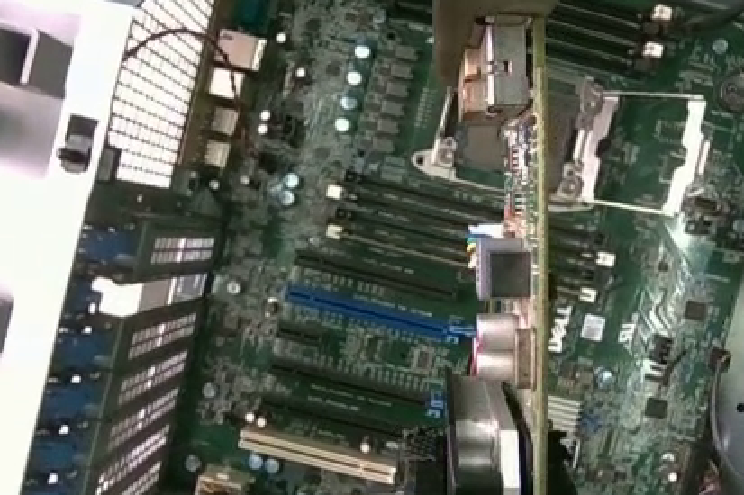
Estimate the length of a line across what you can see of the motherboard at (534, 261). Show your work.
Physical size ≈ 29.0 cm
Opposite edges: (220, 200), (733, 300)
Size in pixels = √((733 - 220)² + (300 - 200)²) = 523 px
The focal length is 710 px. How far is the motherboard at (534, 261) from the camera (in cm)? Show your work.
Depth = focal length · physical size / size in pixels = 710 · 29.0 / 523 = 39.4 cm
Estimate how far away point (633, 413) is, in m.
0.395
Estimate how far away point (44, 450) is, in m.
0.265
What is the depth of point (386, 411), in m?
0.392
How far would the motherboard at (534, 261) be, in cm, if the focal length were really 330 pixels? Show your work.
Depth = focal length · physical size / size in pixels = 330 · 29.0 / 523 = 18.3 cm
